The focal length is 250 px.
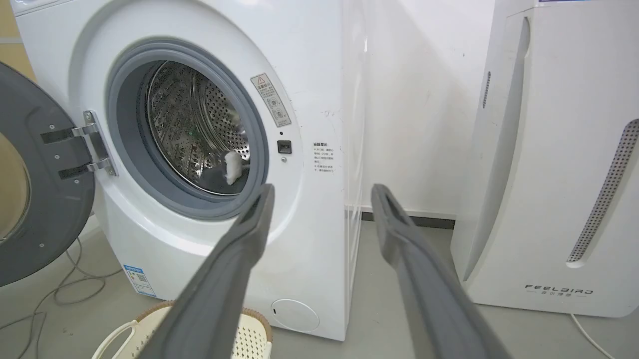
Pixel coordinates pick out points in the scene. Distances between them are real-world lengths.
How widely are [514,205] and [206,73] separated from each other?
60.8 cm

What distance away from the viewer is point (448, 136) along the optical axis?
0.79 metres

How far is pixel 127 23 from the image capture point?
0.37 metres

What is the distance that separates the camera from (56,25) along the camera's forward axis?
38.5 centimetres

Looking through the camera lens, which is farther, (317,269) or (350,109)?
(317,269)

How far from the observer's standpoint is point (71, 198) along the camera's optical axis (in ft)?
1.55

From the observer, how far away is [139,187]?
52.6cm

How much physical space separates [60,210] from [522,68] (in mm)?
908

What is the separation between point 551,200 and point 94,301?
119.3 centimetres

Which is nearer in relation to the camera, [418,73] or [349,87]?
[349,87]

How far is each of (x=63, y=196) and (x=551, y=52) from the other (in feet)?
2.95

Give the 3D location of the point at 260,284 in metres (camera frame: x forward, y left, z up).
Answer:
(0.526, 0.125, -0.231)

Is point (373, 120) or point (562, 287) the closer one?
point (562, 287)

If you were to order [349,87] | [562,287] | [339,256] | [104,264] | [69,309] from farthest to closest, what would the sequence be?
[104,264] > [69,309] > [562,287] > [339,256] > [349,87]

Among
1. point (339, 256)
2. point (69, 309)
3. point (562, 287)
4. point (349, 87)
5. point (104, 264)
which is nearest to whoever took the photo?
point (349, 87)

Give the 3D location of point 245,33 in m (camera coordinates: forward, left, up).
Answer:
(0.319, 0.096, 0.188)

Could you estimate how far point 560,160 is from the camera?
1.375ft

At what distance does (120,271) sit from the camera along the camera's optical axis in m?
0.82

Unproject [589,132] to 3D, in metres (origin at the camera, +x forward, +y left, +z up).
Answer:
(0.388, -0.452, 0.073)

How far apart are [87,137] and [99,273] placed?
59.5cm

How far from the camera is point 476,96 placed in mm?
717

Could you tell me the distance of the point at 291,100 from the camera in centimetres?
34.2

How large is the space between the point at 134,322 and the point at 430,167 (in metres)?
0.90
